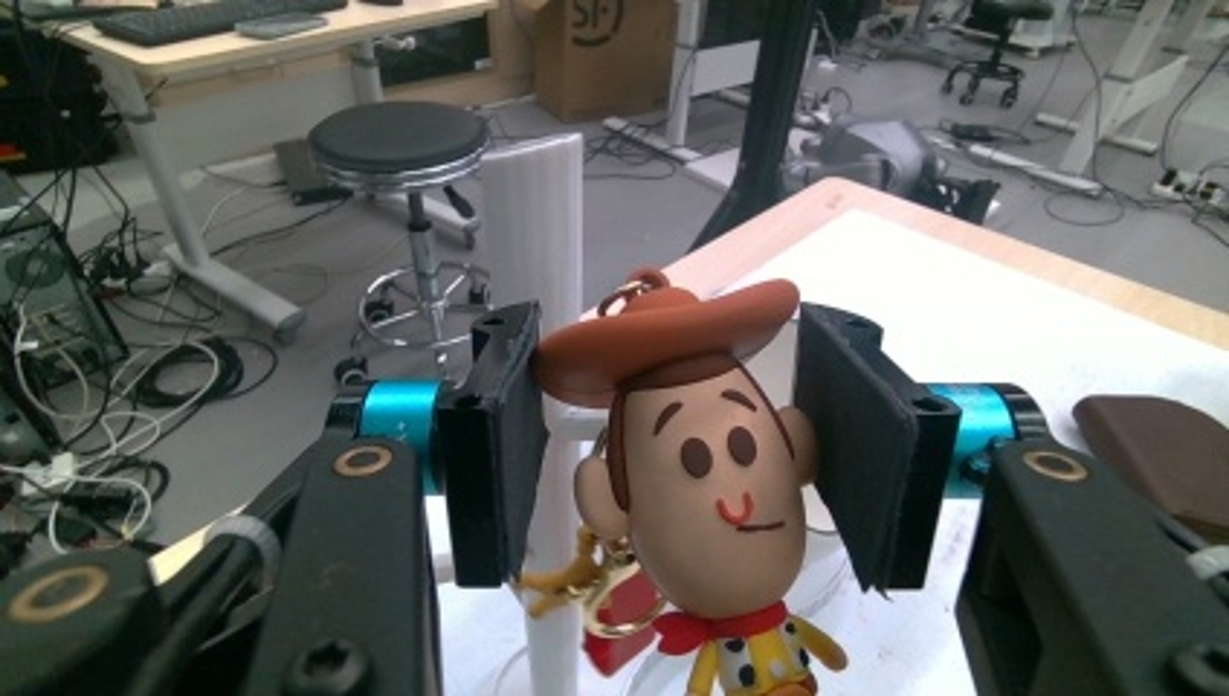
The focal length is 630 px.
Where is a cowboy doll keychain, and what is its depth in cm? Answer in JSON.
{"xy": [688, 491], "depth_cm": 8.4}
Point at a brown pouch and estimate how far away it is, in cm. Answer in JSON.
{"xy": [1149, 436], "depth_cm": 39.8}
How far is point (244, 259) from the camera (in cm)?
167.0
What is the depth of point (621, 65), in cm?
254.1
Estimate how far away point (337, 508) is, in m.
0.063
